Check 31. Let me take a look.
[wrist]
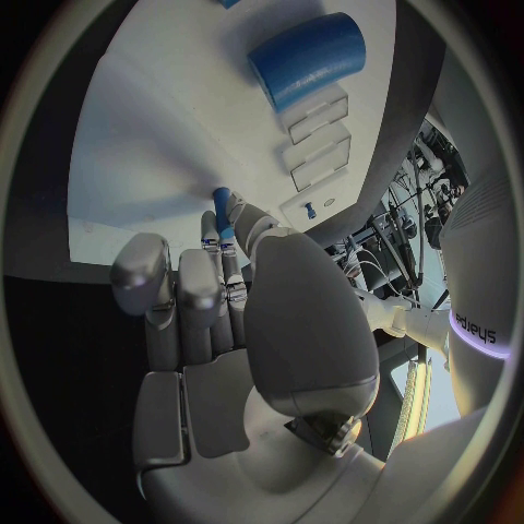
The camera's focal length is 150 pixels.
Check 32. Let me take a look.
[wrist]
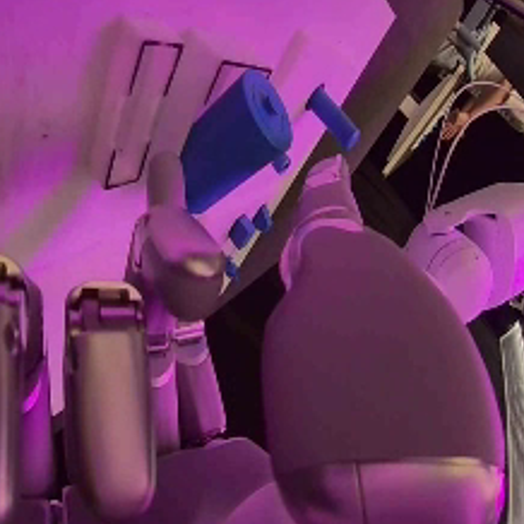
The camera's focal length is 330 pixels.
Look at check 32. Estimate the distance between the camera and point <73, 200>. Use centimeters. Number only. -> 12.5
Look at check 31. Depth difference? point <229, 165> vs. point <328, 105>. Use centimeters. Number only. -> 4.1
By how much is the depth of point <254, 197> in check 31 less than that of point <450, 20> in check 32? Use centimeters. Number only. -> 29.5
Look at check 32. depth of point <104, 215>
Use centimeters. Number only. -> 15.0
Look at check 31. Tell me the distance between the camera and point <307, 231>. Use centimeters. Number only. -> 36.2
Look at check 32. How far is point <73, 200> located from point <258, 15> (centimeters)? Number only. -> 10.9
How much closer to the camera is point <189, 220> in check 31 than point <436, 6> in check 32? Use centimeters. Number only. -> 18.7
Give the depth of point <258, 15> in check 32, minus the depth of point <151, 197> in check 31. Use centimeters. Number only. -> 2.4
